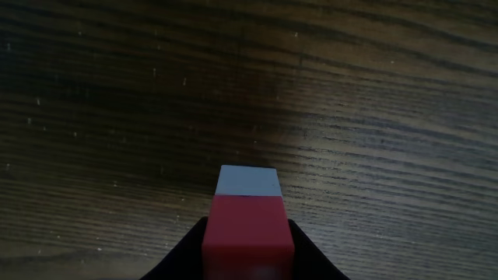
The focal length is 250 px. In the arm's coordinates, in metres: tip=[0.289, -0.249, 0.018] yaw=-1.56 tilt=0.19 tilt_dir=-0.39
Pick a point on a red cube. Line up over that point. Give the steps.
Red cube: pixel (247, 225)
Going straight down, the gripper lands at: (243, 196)
Offset right in the picture: about 0.001 m
Offset up in the picture: about 0.014 m (measured parallel to the ground, though from here the point appears below the landing spot)
Picture right, in the arm's axes = (cos(yaw), sin(yaw)) = (cos(-1.56), sin(-1.56)) = (0.011, -1.000)
Picture up, in the arm's axes = (-sin(yaw), cos(yaw)) = (1.000, 0.011)
Move = offset right * picture right + offset up * picture up = 0.001 * (0.011, -1.000) + 0.014 * (1.000, 0.011) = (0.014, -0.001) m
Target = tip + move = (0.289, -0.249) + (0.014, -0.001) = (0.303, -0.250) m
Length of the move = sqrt(0.014^2 + (-0.001)^2) = 0.014 m
Lined up to begin with (within 0.02 m)? 0.014 < 0.02, so yes
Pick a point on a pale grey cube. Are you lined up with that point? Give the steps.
Pale grey cube: pixel (249, 181)
Going straight down, the gripper lands at: (243, 196)
Offset right in the picture: about 0.002 m
Offset up in the picture: about 0.016 m
Picture right, in the arm's axes = (cos(yaw), sin(yaw)) = (cos(-1.56), sin(-1.56)) = (0.011, -1.000)
Picture up, in the arm's axes = (-sin(yaw), cos(yaw)) = (1.000, 0.011)
Move = offset right * picture right + offset up * picture up = 0.002 * (0.011, -1.000) + 0.016 * (1.000, 0.011) = (0.016, -0.002) m
Target = tip + move = (0.289, -0.249) + (0.016, -0.002) = (0.305, -0.251) m
Length of the move = sqrt(0.016^2 + (-0.002)^2) = 0.016 m
Lined up (within 0.02 m)? 0.016 < 0.02, so yes
